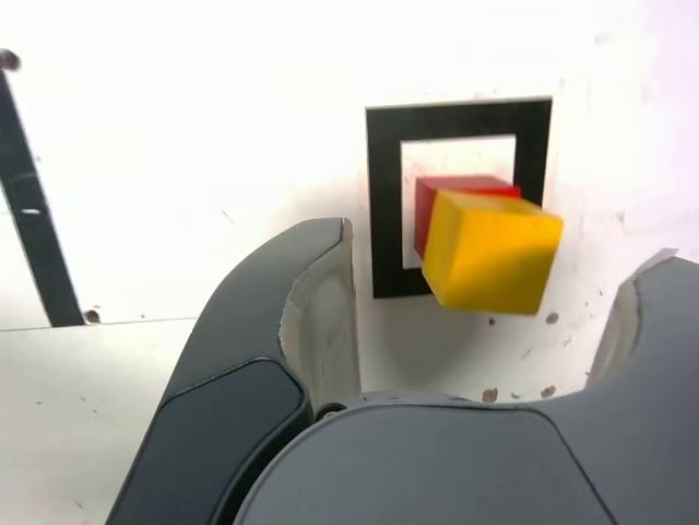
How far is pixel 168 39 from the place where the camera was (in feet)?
0.654

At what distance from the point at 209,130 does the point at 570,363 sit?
259 millimetres

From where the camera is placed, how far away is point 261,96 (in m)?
0.210

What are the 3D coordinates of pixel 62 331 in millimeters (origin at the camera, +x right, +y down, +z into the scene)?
(-166, 40, 247)

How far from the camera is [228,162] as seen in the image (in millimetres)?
220

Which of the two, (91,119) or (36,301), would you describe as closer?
(91,119)

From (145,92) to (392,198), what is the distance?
0.134 metres

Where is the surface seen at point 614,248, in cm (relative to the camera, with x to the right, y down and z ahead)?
(15.8, -0.8, 24.8)

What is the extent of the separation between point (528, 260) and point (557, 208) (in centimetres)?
9.7

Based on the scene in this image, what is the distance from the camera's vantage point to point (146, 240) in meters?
0.231

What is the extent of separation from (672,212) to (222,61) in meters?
0.259

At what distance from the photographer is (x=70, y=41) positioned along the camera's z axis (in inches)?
7.76

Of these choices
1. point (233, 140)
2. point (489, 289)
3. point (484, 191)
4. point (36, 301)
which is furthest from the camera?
point (36, 301)

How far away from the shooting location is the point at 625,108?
221mm

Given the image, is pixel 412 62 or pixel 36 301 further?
pixel 36 301

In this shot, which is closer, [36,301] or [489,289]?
[489,289]

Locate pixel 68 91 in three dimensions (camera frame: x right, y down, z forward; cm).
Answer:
(-13.5, -8.3, 20.4)

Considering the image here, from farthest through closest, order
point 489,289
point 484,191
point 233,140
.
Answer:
point 233,140 > point 484,191 > point 489,289

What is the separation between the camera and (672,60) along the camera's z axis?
0.704 feet

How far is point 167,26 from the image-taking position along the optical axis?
0.648 feet

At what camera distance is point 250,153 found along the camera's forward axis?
0.219 metres

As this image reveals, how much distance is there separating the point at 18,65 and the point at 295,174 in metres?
0.139

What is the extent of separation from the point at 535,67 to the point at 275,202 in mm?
149
